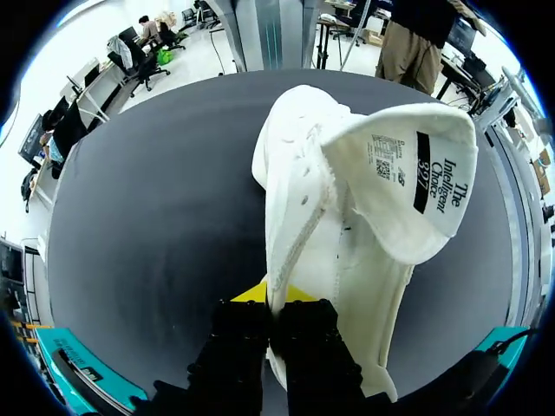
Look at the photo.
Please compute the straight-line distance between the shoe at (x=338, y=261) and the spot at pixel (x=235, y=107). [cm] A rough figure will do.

29 cm

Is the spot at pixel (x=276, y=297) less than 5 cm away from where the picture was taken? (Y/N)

N

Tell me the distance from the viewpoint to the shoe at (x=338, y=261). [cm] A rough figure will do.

17 cm

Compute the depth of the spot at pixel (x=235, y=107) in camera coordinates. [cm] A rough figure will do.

28 cm

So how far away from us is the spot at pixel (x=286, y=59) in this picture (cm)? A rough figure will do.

50 cm

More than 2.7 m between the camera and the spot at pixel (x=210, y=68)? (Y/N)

N

